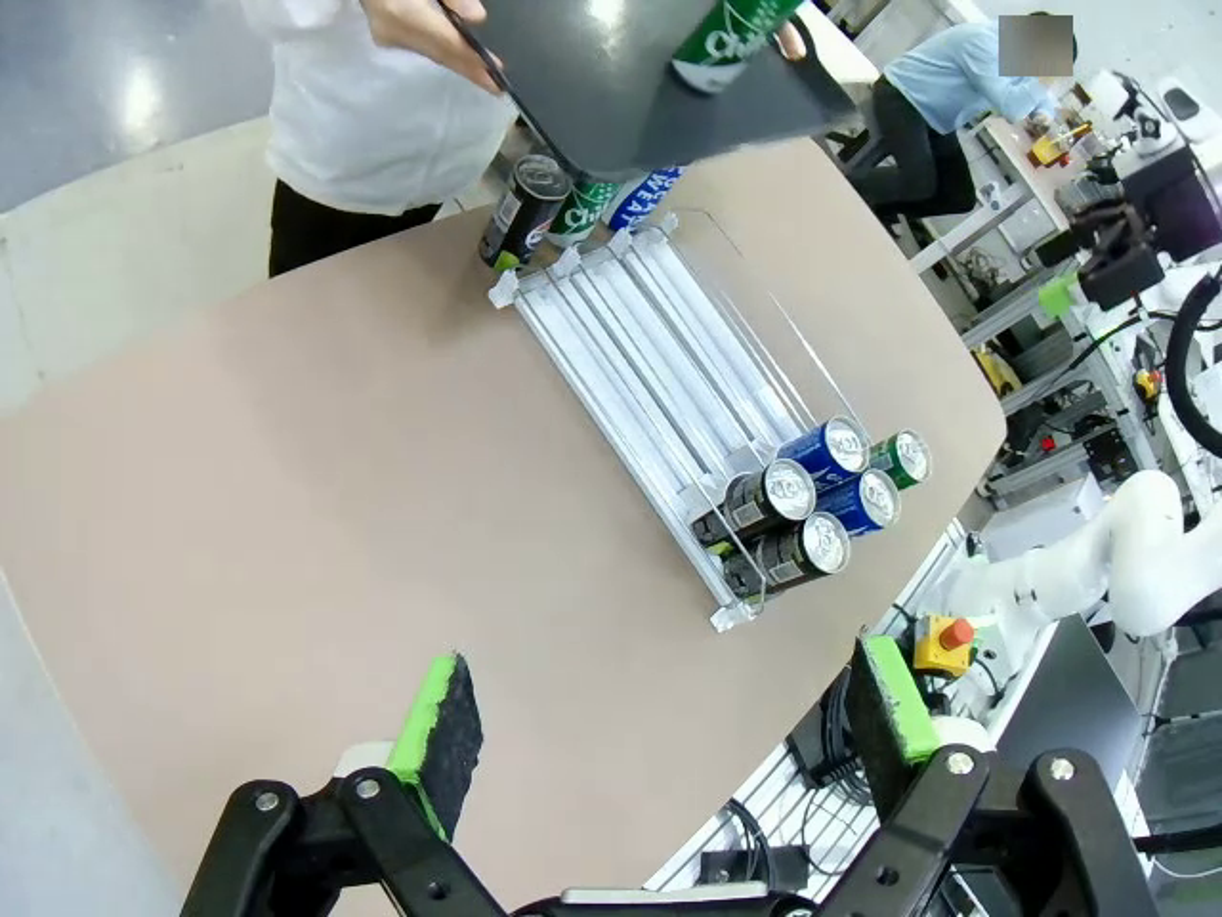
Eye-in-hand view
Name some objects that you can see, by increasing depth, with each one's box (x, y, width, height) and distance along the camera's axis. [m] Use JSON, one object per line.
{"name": "black soda can", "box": [724, 512, 128, 90], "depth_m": 0.533}
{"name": "black soda can", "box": [693, 458, 122, 94], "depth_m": 0.546}
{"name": "black soda can", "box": [479, 155, 94, 116], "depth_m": 0.552}
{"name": "blue soda can", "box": [777, 416, 92, 75], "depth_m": 0.555}
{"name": "blue soda can", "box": [819, 470, 82, 67], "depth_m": 0.557}
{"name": "green soda can", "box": [871, 430, 61, 61], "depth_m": 0.599}
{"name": "green soda can", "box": [546, 180, 76, 66], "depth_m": 0.630}
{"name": "white wire can rack", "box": [489, 210, 372, 420], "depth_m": 0.689}
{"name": "blue soda can", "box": [605, 166, 80, 65], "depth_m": 0.691}
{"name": "black computer monitor", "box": [960, 615, 182, 302], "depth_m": 0.995}

